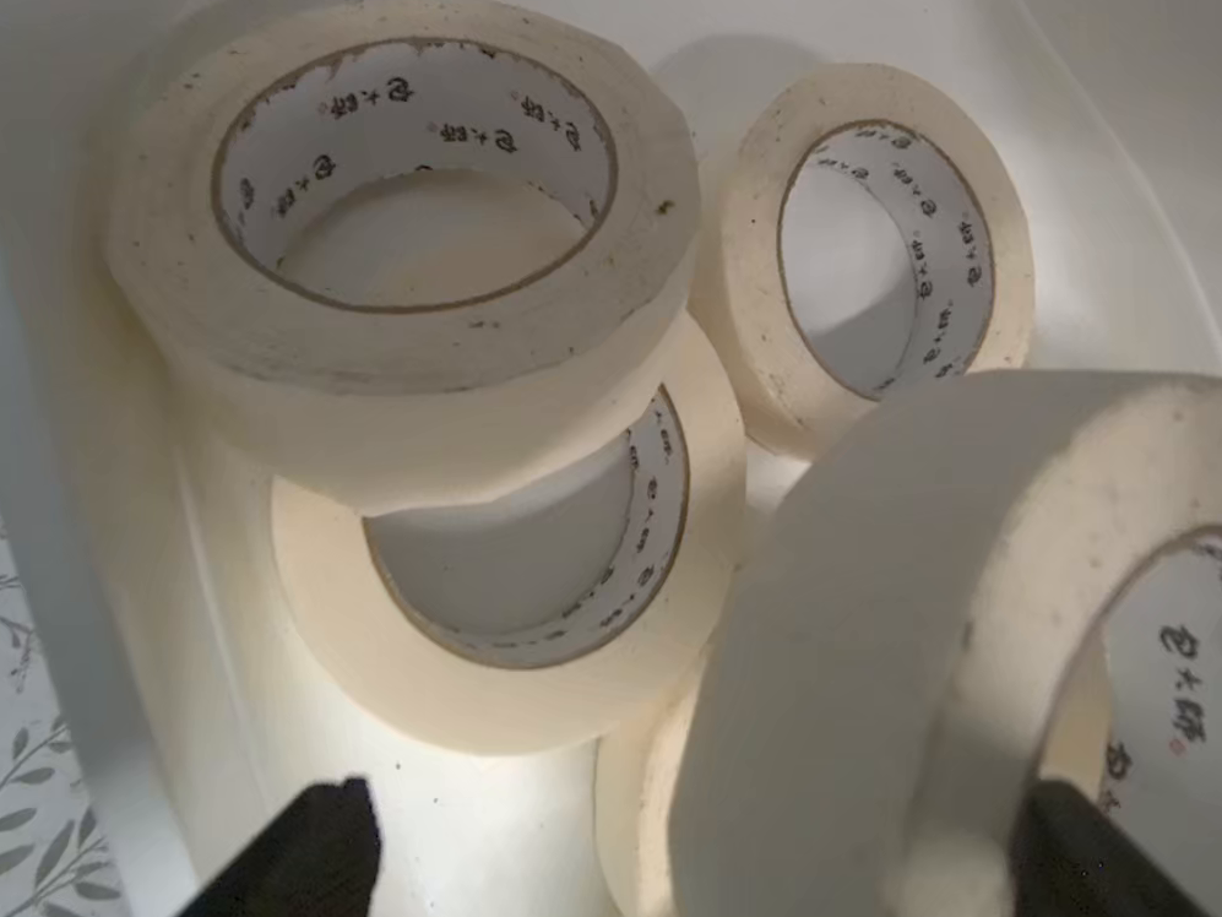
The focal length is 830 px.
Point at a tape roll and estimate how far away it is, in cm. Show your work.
Position in the image: (403, 405)
Opposite edges: (122, 285), (699, 218)
Size in the image = sqrt((699 - 122)**2 + (285 - 218)**2) = 581 px
True size ~ 11.5 cm
Distance = focal length * true size / size in the image = 830 * 11.5 / 581 = 16.4 cm
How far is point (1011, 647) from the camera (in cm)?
9.4
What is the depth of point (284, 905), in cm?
7.8
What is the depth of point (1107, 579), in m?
0.10
